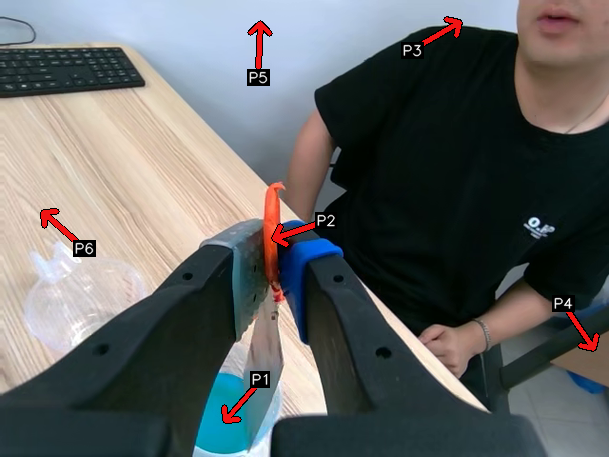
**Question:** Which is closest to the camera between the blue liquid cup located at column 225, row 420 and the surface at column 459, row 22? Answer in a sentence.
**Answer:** The blue liquid cup located at column 225, row 420 is closer to the camera.

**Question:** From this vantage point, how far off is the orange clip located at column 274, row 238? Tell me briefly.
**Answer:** Depth: 12.2 cm.

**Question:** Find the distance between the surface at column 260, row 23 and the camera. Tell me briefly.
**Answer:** Looks like 74.9 cm.

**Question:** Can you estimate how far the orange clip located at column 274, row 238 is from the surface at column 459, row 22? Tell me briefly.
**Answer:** That's roughly 82.0 cm.

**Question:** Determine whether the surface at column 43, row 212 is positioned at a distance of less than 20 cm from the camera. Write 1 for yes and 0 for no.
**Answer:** 0

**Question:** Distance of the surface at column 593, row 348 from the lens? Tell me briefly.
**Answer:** 101.2 cm from the camera.

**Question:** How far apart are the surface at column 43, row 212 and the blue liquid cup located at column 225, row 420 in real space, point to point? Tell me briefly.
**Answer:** Close to 34.2 cm.

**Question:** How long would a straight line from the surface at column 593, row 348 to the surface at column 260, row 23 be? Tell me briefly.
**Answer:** Roughly 118.7 cm.

